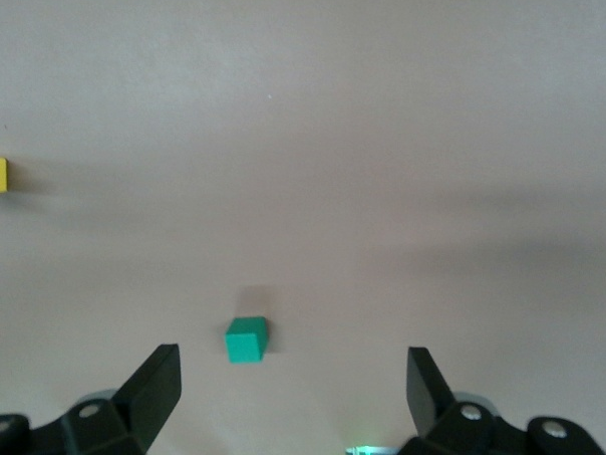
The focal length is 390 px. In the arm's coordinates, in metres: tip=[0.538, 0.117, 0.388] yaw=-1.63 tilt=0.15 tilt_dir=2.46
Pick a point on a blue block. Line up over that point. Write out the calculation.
Blue block: at (246, 336)
Spot straight below the gripper: (336, 192)
Offset right in the image ~ -0.128 m
Offset up in the image ~ -0.199 m
Image right, in the arm's axes = (cos(yaw), sin(yaw)) = (cos(-1.63), sin(-1.63)) = (-0.059, -0.998)
Image up, in the arm's axes = (-sin(yaw), cos(yaw)) = (0.998, -0.059)
Move = offset right * image right + offset up * image up = -0.128 * (-0.059, -0.998) + (-0.199) * (0.998, -0.059) = (-0.191, 0.139) m
Goal = tip + move = (0.538, 0.117) + (-0.191, 0.139) = (0.347, 0.256) m
Length of the move = sqrt((-0.191)**2 + 0.139**2) = 0.236 m
Lined up to begin with (within 0.02 m)? 0.236 >= 0.02, so no
